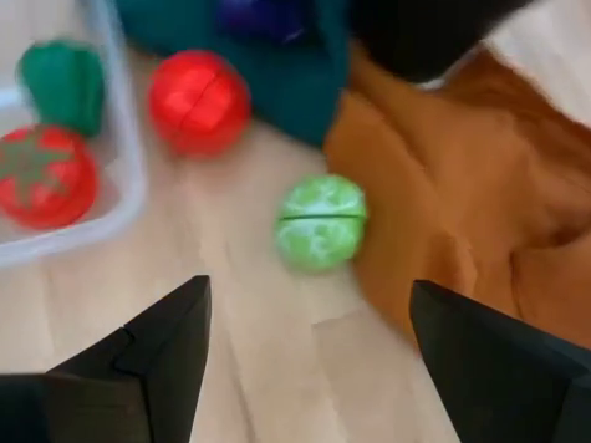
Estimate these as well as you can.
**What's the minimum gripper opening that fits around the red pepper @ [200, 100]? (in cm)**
Approximately 5.4 cm

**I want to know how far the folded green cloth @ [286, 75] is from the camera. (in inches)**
Approximately 9.2 in

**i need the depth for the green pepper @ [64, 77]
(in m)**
Approximately 0.217 m

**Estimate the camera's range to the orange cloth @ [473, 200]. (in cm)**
Approximately 23.3 cm

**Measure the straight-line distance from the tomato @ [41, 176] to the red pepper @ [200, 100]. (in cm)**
Approximately 8.7 cm

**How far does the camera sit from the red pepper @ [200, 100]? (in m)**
Approximately 0.208 m

